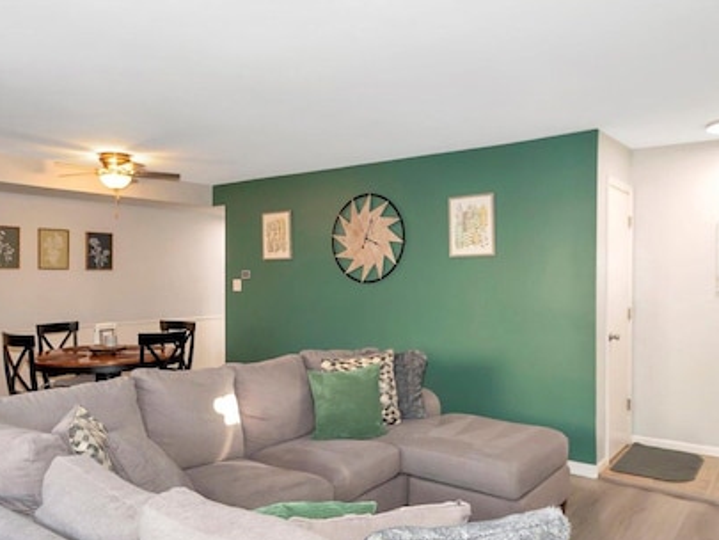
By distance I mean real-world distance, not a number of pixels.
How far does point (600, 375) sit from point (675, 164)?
1817 mm

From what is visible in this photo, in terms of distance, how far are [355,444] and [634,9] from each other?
2.32 metres

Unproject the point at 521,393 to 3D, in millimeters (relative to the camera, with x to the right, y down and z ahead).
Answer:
(1197, 922, 4667)

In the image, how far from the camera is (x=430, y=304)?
5.20 metres

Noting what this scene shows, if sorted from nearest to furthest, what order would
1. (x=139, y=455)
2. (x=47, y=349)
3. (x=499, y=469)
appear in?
(x=139, y=455) → (x=499, y=469) → (x=47, y=349)

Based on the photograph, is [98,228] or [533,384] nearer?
[533,384]

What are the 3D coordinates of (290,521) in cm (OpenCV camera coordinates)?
(-14, 52, 127)

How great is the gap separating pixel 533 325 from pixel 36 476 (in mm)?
3701

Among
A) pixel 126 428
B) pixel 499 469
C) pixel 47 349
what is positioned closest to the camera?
pixel 126 428

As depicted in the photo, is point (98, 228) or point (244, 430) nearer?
point (244, 430)

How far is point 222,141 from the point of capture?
469 centimetres

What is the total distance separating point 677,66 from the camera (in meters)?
3.07

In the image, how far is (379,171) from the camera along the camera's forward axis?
5.55 meters

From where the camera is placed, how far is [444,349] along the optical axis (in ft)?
16.7

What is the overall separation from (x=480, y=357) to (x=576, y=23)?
2.88 m

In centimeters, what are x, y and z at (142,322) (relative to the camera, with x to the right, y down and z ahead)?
(-260, 63, 737)

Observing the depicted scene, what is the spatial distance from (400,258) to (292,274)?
1.31m

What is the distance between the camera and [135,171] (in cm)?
508

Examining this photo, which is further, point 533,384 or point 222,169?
point 222,169

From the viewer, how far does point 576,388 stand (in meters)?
4.40

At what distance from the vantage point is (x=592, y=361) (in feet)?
14.2

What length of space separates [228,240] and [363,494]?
167 inches

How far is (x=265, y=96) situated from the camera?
3514mm
